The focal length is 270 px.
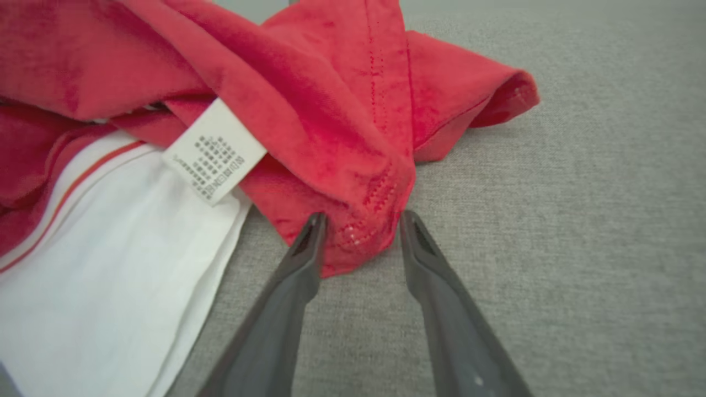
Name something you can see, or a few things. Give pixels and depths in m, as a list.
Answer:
- white rectangular care label (214, 151): 0.096 m

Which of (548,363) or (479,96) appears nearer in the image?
(548,363)

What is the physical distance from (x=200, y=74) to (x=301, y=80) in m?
0.036

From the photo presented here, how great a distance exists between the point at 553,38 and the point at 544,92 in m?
0.077

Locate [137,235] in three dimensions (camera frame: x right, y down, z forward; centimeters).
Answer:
(-9.2, 1.6, 11.4)

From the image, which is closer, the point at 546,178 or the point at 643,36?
the point at 546,178

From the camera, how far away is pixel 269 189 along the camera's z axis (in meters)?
0.104

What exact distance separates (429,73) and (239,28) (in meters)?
0.077

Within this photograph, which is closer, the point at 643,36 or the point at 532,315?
the point at 532,315

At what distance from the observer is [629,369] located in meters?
0.077

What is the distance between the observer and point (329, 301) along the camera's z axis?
0.099 metres

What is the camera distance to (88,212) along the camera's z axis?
117 mm

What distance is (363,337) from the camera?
9.1 centimetres

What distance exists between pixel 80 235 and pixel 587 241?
0.685 feet

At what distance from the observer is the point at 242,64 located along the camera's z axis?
0.098 meters

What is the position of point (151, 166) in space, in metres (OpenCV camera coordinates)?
(-0.092, -0.015, 0.123)

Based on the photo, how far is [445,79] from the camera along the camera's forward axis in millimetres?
113

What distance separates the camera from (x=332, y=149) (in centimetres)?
9.8
